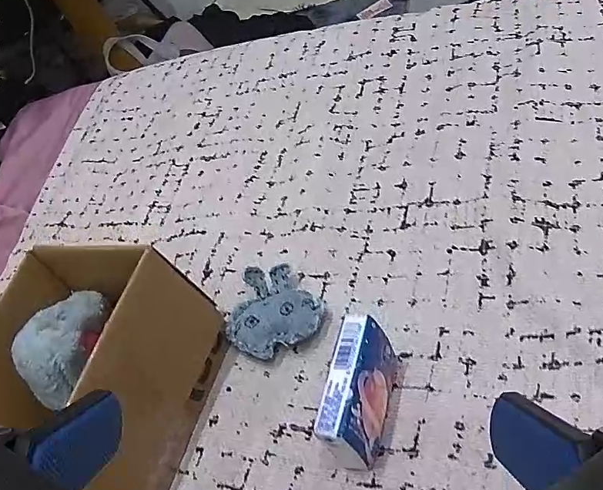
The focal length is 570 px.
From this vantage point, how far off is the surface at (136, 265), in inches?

Roughly 13.6 inches.

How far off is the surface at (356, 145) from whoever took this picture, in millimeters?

Roughly 475 millimeters.

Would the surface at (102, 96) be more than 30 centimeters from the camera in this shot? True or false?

True.

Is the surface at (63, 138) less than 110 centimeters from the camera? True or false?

True.

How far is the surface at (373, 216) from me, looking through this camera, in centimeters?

Roughly 41.6 centimeters.

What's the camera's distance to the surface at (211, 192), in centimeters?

Roughly 51.4 centimeters.

